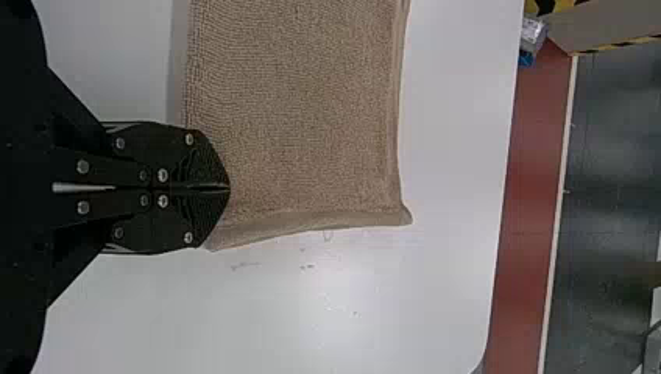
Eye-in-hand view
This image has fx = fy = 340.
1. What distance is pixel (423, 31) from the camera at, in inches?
11.4 in
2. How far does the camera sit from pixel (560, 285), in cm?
251.1 cm
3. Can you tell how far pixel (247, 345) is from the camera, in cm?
21.3 cm
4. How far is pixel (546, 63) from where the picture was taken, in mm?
2157 mm
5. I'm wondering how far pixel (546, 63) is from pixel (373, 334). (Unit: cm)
247.6 cm
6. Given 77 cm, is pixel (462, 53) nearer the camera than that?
Yes
